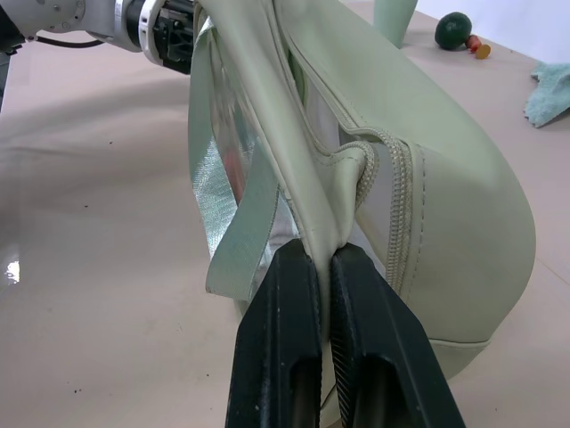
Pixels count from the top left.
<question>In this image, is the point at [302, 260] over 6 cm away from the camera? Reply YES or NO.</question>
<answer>YES</answer>
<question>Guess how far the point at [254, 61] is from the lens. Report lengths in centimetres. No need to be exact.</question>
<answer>10</answer>
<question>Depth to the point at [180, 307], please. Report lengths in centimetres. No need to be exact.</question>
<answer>23</answer>
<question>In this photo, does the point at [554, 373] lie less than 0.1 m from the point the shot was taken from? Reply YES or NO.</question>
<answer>NO</answer>
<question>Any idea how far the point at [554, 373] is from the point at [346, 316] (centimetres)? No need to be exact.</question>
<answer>21</answer>
